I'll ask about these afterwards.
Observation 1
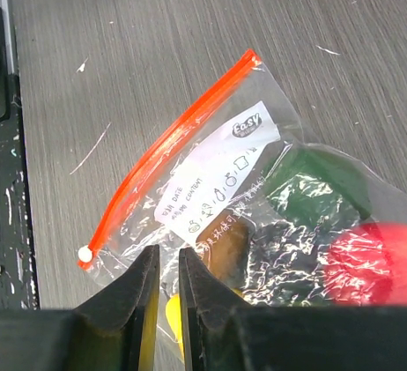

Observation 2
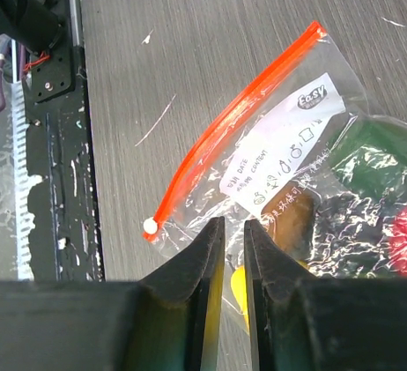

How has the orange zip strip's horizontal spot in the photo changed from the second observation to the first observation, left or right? Left
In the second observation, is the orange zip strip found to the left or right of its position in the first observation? Right
